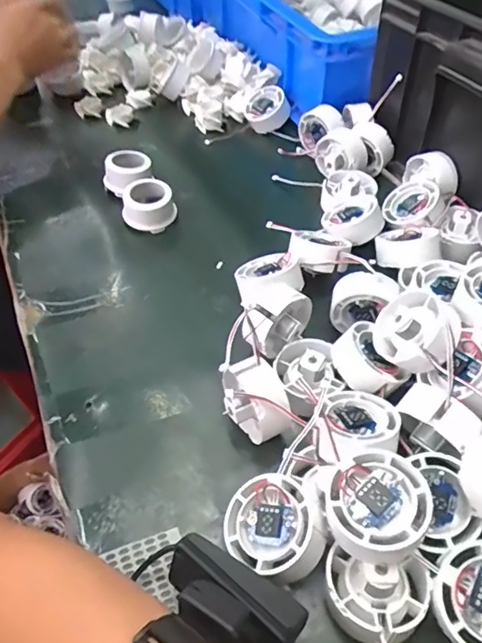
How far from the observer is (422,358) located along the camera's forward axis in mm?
332

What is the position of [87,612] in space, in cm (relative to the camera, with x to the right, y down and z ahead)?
(-7.5, 14.2, 24.6)

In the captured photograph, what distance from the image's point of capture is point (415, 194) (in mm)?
493

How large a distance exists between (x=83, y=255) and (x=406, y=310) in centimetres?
33.1

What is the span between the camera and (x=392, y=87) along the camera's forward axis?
20.62 inches

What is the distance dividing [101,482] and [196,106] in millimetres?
521

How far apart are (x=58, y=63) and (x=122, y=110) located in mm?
119

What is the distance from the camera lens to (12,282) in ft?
1.45

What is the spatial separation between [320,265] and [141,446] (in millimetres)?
208

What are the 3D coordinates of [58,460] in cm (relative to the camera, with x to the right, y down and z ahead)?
(-12.3, 9.4, 34.1)

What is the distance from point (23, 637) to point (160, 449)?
136 mm

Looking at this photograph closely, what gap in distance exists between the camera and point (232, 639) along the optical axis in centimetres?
22.4

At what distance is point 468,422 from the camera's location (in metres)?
0.30

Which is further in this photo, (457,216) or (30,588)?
(457,216)

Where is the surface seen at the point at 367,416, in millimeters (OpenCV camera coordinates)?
(82, 61, 328)

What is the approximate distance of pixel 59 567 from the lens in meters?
0.25

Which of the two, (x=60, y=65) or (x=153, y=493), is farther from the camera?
(x=60, y=65)

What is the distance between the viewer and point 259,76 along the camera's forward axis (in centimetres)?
65.6

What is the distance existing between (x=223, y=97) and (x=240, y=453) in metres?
0.50

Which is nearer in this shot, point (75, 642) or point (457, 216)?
point (75, 642)

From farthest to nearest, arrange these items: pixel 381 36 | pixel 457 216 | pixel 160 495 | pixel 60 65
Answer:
1. pixel 60 65
2. pixel 381 36
3. pixel 457 216
4. pixel 160 495

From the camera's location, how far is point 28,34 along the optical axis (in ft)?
2.02

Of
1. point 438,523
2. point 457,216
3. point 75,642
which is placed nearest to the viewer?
point 75,642
